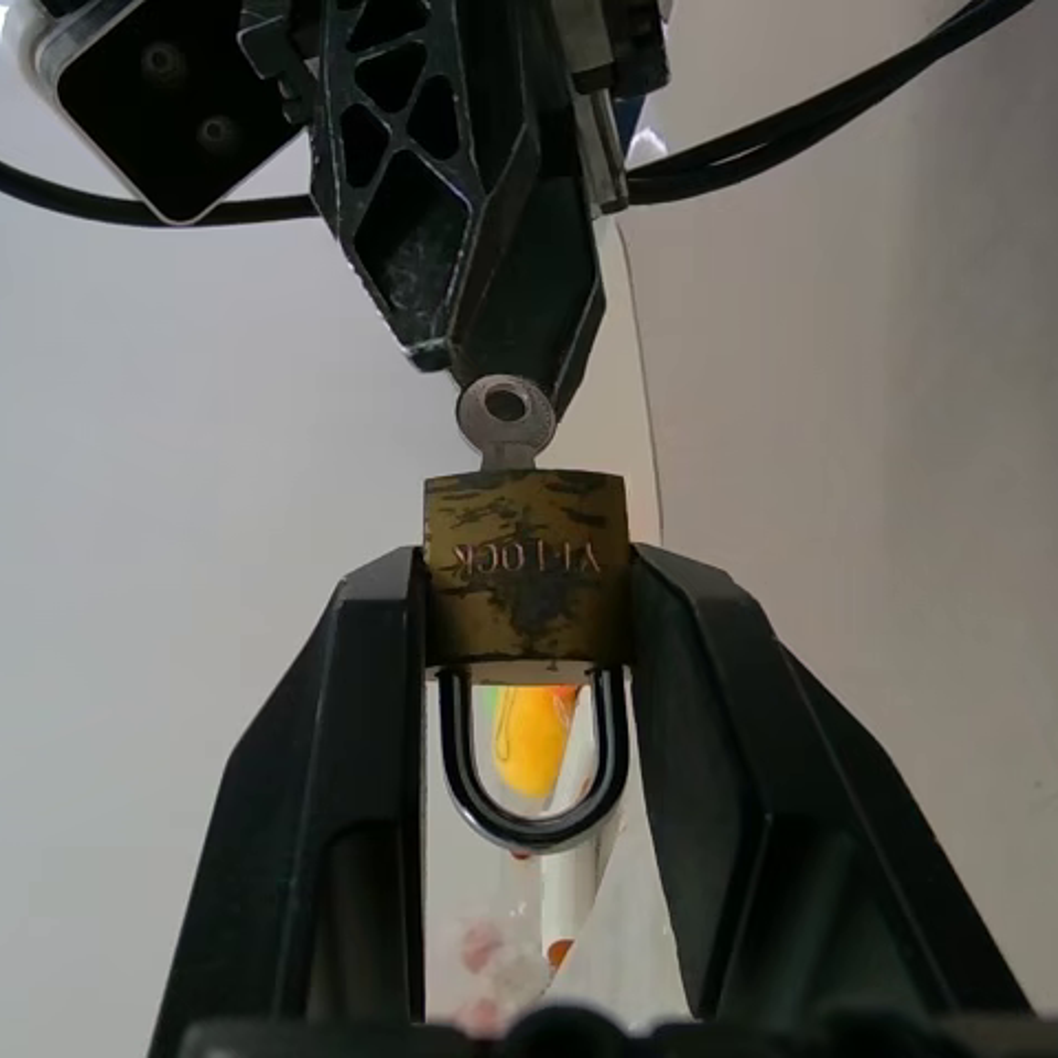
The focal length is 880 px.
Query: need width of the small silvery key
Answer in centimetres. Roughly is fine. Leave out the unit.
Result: 1
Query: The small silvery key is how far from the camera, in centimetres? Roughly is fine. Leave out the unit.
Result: 11
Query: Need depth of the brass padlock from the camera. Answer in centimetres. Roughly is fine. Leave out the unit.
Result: 9
